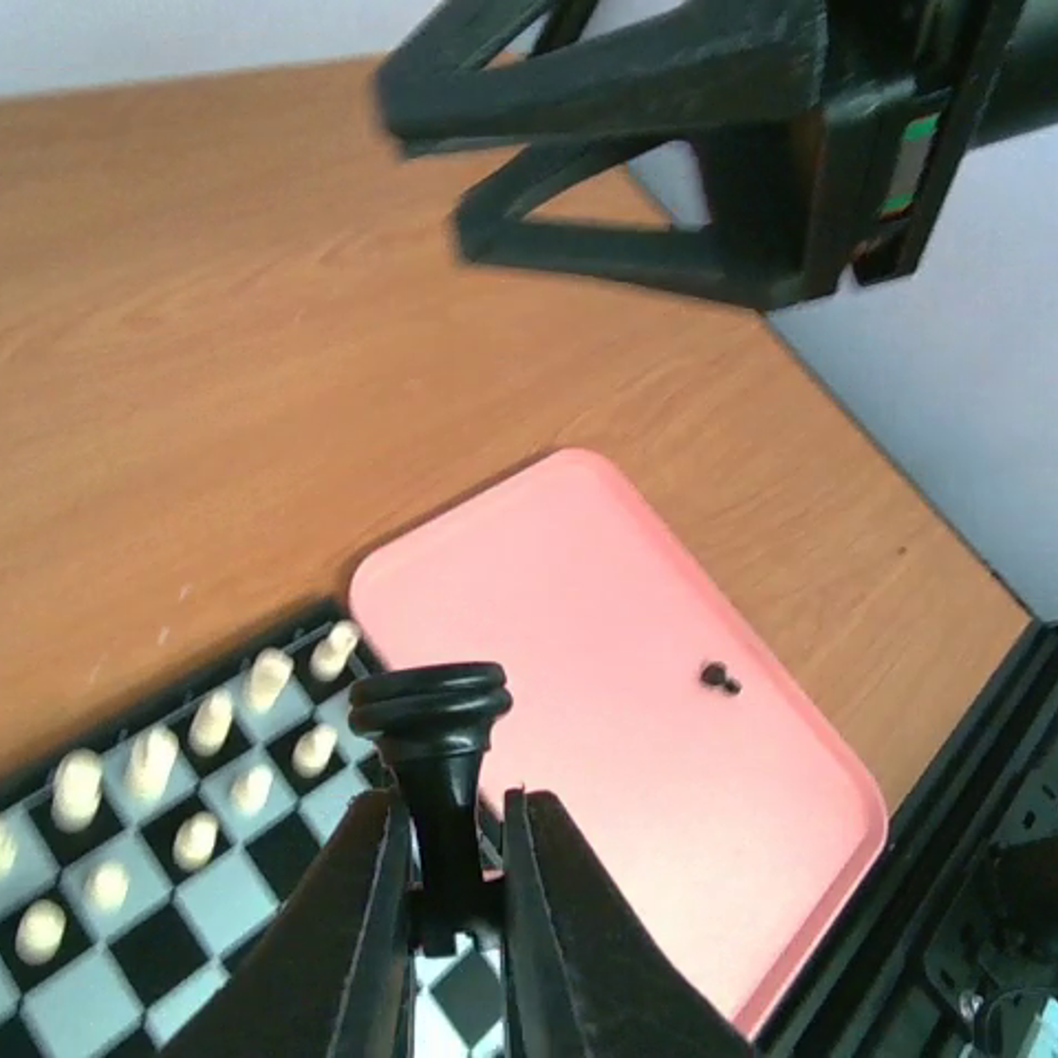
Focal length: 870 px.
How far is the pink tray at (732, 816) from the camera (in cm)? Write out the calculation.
Real size ≈ 30.9 cm
Opposite edges: (450, 509), (813, 947)
Apparent size = √((813 − 450)² + (947 − 509)²) = 569 px
Distance from the camera = focal length × real size / apparent size = 870 × 30.9 / 569 = 47.2 cm
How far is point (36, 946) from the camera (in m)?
0.32
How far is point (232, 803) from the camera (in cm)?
37.6
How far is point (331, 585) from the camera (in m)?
0.47
